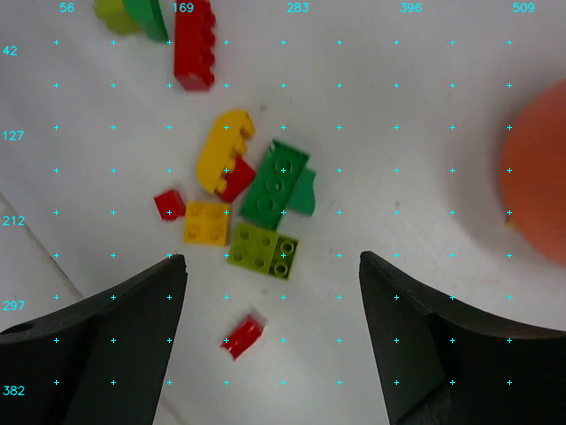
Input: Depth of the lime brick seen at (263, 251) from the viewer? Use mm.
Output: I'd estimate 252 mm.
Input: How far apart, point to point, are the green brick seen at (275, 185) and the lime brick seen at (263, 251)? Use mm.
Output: Best guess: 50 mm.
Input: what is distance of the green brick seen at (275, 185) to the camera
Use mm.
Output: It's about 263 mm away.
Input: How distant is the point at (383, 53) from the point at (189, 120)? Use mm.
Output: The distance is about 162 mm.
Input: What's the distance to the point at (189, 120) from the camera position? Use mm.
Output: It's about 277 mm away.
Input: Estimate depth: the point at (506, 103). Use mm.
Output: It's about 271 mm away.
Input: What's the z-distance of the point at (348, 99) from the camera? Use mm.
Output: About 274 mm from the camera.
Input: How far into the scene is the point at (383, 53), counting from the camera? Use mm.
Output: Estimated at 275 mm.
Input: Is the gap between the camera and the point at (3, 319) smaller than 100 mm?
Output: no
